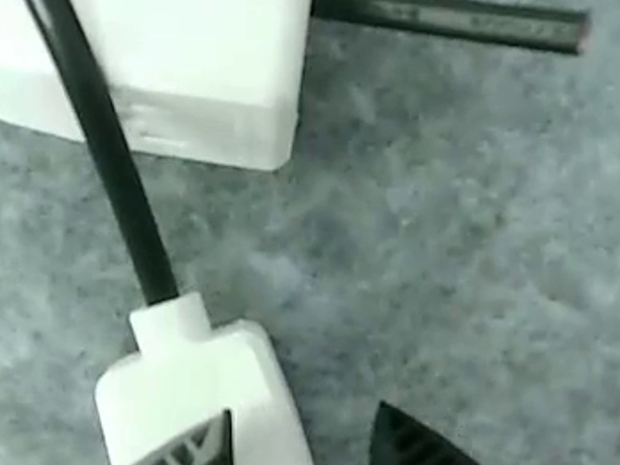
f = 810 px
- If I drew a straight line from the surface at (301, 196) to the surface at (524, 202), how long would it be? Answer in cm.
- 3.6 cm
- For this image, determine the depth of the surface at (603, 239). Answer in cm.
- 13.5 cm
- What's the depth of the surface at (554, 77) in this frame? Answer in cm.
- 12.9 cm
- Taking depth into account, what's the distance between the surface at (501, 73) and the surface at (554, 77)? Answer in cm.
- 0.8 cm
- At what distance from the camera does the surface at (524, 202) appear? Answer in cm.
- 13.3 cm
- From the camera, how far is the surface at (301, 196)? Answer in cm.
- 13.3 cm
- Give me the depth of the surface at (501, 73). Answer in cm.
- 12.8 cm
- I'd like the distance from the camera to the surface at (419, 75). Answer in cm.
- 12.8 cm
